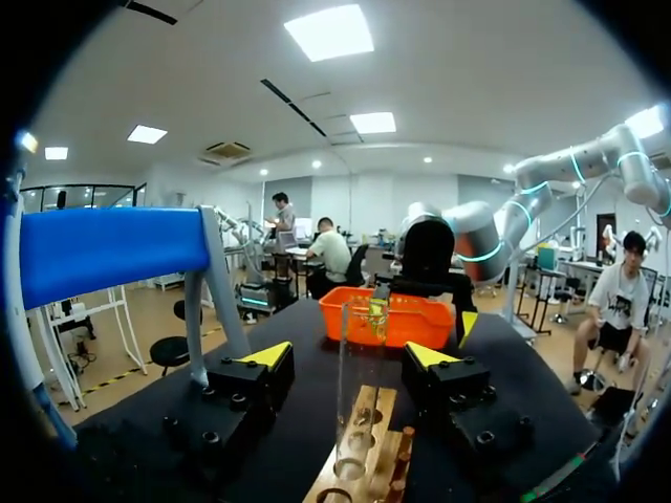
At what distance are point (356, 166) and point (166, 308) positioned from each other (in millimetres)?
4706

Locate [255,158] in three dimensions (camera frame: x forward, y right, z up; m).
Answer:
(4.030, -1.912, 2.176)

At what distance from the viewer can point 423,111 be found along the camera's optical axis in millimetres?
2319

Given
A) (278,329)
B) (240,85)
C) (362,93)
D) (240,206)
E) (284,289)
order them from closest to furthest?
(278,329)
(240,85)
(362,93)
(284,289)
(240,206)

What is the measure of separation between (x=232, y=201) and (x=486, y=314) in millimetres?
5918

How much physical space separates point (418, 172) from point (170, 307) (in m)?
5.684

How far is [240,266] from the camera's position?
5254mm

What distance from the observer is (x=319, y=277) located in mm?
2613

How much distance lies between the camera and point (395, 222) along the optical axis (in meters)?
5.200

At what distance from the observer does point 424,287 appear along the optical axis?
0.279 metres

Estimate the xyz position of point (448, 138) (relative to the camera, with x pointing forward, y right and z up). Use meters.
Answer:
(3.036, 1.701, 2.072)

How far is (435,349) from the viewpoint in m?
0.425

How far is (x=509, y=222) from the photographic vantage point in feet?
1.371

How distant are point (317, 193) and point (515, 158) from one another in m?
4.749

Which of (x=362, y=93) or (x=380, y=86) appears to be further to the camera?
(x=362, y=93)

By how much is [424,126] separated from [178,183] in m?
4.792

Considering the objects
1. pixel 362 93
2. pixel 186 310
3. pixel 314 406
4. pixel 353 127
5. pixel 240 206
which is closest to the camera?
pixel 186 310

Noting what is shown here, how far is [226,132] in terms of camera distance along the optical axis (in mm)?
2695

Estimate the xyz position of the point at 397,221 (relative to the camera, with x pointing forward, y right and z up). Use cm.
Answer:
(518.2, 122.7, 97.7)

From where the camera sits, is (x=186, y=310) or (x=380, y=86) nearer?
(x=186, y=310)

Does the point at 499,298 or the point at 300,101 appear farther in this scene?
the point at 499,298

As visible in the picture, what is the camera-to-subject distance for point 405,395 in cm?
29.0

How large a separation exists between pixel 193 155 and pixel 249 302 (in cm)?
326.6
